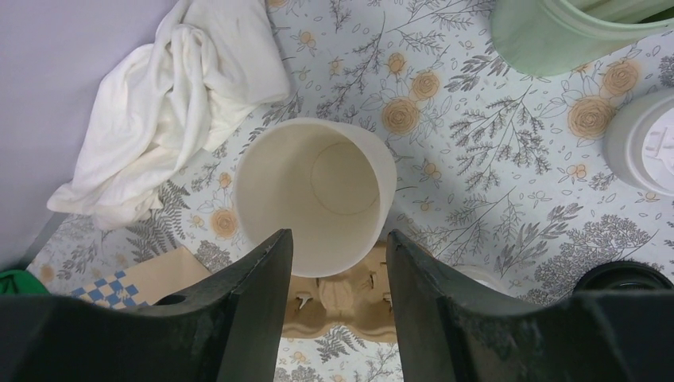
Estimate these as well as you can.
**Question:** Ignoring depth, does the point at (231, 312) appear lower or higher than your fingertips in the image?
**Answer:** The point at (231, 312) is lower in the image.

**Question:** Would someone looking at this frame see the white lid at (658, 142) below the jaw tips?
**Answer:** No.

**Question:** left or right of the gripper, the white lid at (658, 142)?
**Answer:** Going by the photo, right.

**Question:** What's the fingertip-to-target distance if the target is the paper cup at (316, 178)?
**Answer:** approx 0.159 meters

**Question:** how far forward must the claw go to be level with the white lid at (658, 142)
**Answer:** Approx. 0.127 meters.

